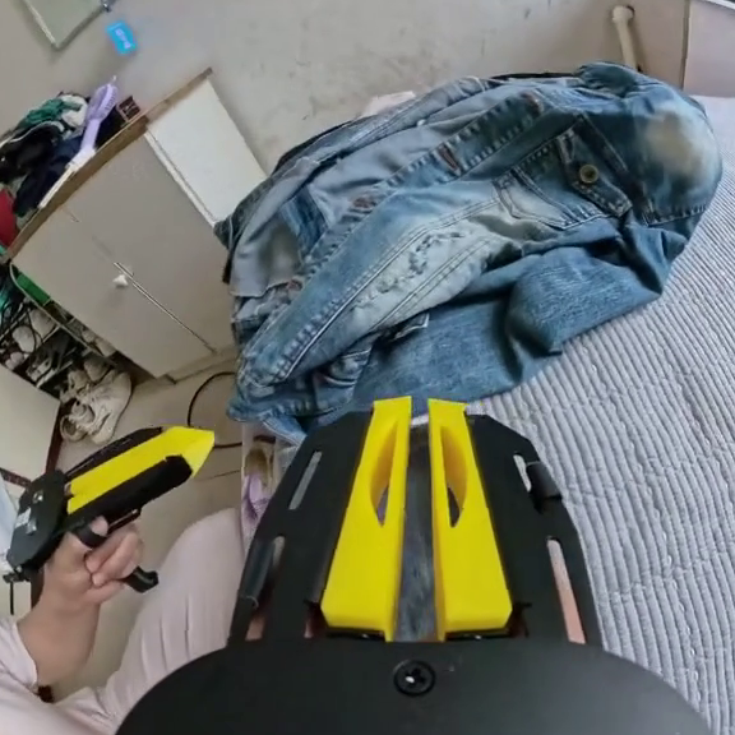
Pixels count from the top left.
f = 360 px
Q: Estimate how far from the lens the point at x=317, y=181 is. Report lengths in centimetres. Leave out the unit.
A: 38.3
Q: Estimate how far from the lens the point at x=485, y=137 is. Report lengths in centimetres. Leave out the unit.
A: 35.4
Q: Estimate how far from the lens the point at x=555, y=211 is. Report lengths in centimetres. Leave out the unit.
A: 33.0
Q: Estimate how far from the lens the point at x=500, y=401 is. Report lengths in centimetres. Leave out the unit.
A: 27.1
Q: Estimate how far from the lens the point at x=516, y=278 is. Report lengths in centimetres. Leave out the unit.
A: 30.4
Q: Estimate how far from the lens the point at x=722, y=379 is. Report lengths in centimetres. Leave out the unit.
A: 20.8
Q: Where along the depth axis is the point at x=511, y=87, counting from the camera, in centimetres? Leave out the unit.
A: 34.8
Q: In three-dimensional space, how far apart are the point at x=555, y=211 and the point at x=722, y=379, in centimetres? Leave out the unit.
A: 23.7
